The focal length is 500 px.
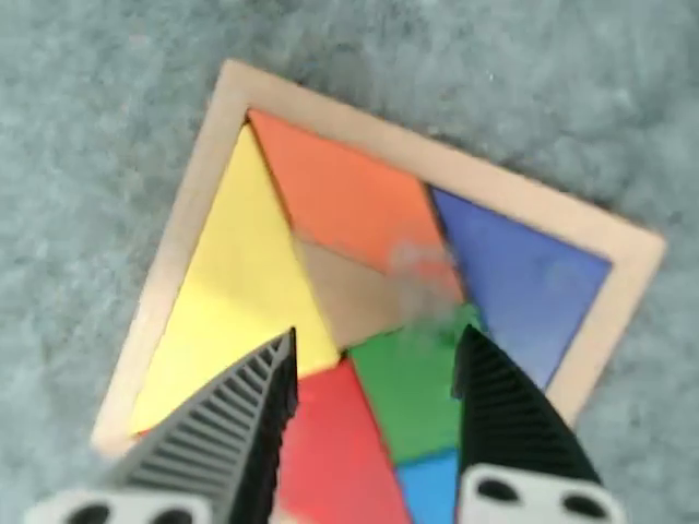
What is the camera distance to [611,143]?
0.425 ft

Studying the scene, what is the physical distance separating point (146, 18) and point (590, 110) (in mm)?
124

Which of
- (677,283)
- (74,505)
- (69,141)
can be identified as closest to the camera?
(74,505)

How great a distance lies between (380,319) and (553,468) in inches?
2.68

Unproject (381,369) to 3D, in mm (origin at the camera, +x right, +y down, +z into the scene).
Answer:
(13, 32, 142)

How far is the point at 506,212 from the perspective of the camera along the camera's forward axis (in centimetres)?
13.2

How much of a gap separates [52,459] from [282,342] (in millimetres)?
117

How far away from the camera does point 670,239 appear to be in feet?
0.420

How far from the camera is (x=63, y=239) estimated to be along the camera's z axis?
0.162 metres

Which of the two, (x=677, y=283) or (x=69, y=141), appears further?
(x=69, y=141)

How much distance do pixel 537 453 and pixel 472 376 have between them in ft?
0.071

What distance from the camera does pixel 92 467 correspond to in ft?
0.564

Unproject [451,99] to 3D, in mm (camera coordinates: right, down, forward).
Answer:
(31, -42, 134)

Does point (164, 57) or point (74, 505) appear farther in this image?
point (164, 57)

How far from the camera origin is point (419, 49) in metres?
0.133

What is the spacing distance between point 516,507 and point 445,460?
8.2cm

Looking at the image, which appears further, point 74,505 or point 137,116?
point 137,116

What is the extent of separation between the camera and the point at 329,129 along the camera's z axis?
0.136 m

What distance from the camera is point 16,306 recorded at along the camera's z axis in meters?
0.168

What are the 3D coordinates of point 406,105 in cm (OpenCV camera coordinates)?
(1.9, -4.2, 13.6)

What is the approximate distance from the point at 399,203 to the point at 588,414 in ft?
0.255

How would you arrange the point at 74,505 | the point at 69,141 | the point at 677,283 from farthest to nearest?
the point at 69,141
the point at 677,283
the point at 74,505

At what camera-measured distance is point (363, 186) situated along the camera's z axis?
13.7 centimetres
